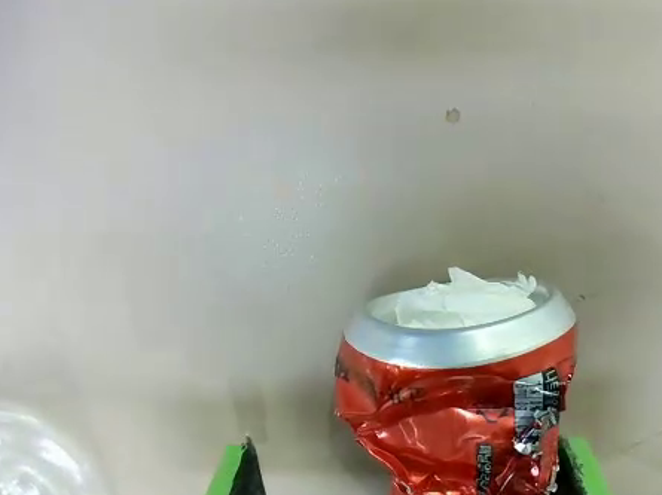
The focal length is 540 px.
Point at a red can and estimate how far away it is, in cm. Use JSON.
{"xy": [461, 452], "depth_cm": 11.1}
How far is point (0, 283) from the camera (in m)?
0.141
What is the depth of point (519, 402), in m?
0.107
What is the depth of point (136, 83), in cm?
12.4
